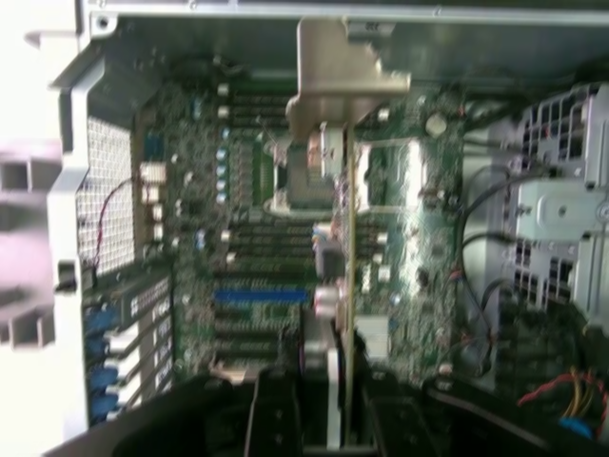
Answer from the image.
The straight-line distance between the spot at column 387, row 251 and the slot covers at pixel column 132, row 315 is 23.4 cm.
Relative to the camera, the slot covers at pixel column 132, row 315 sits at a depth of 27.9 cm.
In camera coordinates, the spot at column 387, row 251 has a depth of 37.1 cm.
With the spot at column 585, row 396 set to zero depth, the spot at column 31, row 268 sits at 8.2 cm.
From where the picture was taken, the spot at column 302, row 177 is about 36.1 cm away.
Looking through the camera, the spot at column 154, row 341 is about 33.0 cm away.
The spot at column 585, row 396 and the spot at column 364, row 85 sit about 34.2 cm from each other.
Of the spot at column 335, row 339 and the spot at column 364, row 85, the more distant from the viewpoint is the spot at column 335, row 339.
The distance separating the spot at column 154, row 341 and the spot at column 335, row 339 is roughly 25.5 cm.
